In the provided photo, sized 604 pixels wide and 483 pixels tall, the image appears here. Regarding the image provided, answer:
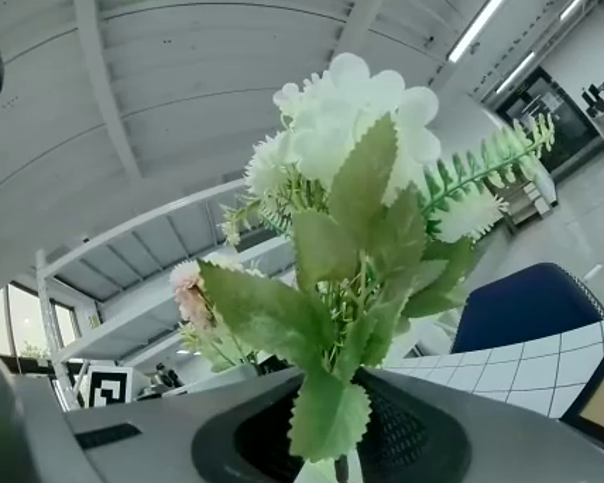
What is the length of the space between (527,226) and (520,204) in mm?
466

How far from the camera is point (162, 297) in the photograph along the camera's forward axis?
2.778 feet

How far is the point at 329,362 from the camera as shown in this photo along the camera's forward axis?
94mm

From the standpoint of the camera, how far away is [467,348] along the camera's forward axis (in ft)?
1.324

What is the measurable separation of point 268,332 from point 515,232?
4979mm

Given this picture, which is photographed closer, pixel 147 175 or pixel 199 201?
pixel 199 201

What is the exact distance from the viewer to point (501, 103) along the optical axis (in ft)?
10.754

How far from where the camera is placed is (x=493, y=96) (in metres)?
3.067

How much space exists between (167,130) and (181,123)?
13.4 cm

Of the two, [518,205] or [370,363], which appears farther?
[518,205]

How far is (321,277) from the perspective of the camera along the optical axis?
0.320ft

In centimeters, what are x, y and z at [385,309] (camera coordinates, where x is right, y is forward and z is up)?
(3.8, 8.9, -3.1)

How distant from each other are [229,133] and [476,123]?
3.994m

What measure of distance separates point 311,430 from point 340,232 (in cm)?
9.1

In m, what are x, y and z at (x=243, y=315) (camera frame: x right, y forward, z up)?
(-0.026, 0.090, -0.032)

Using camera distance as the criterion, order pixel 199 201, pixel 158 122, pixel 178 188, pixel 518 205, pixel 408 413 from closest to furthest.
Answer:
pixel 408 413
pixel 199 201
pixel 158 122
pixel 178 188
pixel 518 205

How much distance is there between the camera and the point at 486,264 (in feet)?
7.828

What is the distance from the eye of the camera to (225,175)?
2.189 metres

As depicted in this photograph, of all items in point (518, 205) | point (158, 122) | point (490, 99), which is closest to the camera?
point (158, 122)

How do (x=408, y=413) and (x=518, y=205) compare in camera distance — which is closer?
(x=408, y=413)

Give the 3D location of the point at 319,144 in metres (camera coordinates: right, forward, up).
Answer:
(0.008, 0.110, 0.052)

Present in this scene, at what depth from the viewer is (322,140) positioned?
109 mm

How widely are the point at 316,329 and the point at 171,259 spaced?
5.414 feet
